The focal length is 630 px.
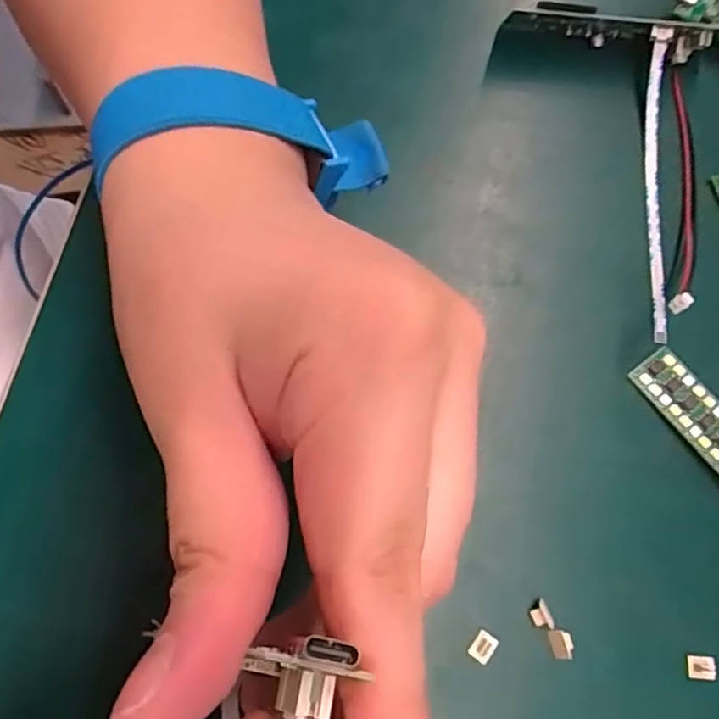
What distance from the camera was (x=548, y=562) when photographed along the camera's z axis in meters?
0.197

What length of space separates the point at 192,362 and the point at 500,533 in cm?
13.0

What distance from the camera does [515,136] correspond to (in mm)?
244

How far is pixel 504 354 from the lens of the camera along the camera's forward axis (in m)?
0.217

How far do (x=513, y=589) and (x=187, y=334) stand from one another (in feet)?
0.452

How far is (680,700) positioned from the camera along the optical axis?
0.619ft

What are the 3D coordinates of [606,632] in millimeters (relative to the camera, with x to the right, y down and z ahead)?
(75, 83, 192)

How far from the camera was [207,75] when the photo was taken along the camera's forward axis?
15.3cm

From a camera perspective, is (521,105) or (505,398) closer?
(505,398)

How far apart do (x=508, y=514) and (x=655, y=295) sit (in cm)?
9.6

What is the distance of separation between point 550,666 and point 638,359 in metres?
0.105

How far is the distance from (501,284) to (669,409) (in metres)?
0.070

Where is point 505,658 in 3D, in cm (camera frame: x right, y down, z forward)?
(4.3, 8.9, 18.7)

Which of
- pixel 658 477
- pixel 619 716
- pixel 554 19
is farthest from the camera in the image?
pixel 554 19

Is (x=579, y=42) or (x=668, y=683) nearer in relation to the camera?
(x=668, y=683)

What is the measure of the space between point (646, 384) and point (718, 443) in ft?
0.095

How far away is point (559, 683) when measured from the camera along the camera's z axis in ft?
0.613

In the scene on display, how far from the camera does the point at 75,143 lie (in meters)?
0.638

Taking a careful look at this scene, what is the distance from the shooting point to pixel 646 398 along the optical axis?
0.214 metres

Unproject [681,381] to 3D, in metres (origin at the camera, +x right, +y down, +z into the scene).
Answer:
(0.109, 0.008, 0.214)

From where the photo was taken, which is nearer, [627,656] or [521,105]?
[627,656]

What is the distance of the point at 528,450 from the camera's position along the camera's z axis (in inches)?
8.19

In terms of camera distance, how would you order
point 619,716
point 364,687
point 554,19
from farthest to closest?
point 554,19 → point 619,716 → point 364,687
